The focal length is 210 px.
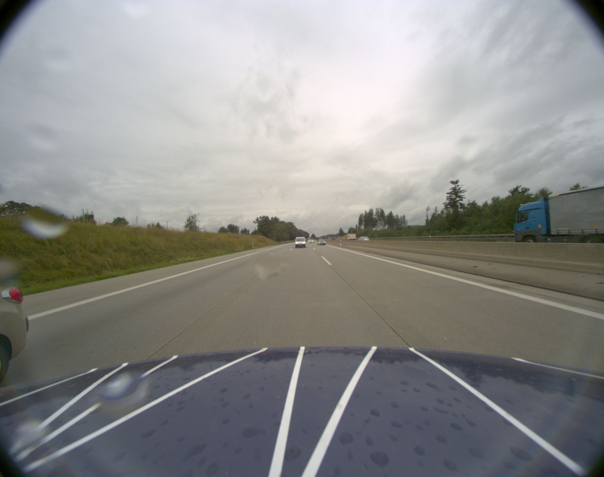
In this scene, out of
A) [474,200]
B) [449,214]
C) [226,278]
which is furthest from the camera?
[449,214]

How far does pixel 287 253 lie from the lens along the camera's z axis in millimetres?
24215

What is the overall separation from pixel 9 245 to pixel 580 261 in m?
23.5

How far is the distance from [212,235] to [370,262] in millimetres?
31653

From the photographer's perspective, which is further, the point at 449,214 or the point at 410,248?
the point at 449,214

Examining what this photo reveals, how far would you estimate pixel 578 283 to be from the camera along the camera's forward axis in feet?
19.9

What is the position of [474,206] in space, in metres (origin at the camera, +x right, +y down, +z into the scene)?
(53.92, -10.73, 66.82)

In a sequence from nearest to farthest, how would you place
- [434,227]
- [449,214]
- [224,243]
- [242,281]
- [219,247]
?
[242,281]
[219,247]
[224,243]
[434,227]
[449,214]

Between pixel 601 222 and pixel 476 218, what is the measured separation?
60.8 meters

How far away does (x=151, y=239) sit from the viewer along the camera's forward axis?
20922 mm

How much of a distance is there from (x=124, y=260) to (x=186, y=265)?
453 centimetres

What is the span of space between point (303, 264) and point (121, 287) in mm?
8958

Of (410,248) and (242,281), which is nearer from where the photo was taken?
(242,281)

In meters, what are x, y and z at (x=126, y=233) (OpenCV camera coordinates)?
(-16.08, -0.64, 19.27)

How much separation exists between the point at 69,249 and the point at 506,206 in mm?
80749

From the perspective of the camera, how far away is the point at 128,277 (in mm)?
10723

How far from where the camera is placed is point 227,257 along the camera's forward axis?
2127 centimetres

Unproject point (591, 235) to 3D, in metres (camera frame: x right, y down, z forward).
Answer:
(18.02, -0.34, 13.26)

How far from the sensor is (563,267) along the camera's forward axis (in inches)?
277

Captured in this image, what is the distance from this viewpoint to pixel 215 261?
17073 mm

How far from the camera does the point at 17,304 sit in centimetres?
246

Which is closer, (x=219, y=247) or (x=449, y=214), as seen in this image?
(x=219, y=247)

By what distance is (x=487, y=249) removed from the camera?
1003 cm
